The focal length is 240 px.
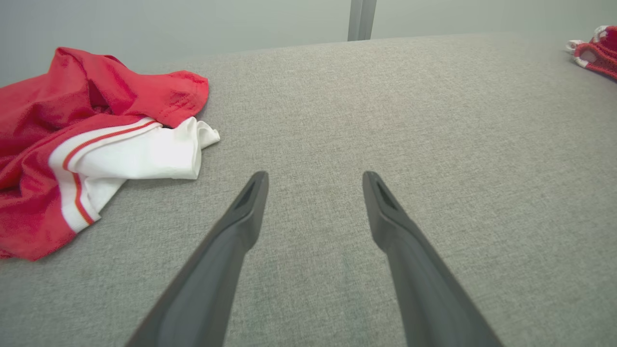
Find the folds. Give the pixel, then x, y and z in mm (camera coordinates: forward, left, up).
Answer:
(73, 140), at (157, 164, 18)

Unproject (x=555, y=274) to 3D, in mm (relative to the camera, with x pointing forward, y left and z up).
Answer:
(142, -158, -70)

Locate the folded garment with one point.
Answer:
(595, 55)

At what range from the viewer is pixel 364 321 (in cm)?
12.7

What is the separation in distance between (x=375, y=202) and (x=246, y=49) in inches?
26.16

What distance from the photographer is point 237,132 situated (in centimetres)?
21.6

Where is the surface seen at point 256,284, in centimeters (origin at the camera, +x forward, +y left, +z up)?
(13.7, 3.0, -6.9)

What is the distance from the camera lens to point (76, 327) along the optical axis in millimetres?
121

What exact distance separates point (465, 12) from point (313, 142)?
0.818 metres

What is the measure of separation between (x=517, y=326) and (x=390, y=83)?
23.8 centimetres

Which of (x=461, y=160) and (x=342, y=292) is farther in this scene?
(x=461, y=160)

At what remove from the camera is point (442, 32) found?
726 mm

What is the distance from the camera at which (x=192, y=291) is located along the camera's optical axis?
0.188 ft

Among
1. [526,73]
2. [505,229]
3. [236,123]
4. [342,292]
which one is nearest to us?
[342,292]

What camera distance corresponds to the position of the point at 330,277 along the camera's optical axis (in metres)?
0.139

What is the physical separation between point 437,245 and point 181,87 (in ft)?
0.804

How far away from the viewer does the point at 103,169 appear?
0.530 ft

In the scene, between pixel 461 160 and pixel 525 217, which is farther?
pixel 461 160

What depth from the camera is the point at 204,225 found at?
15.7 cm
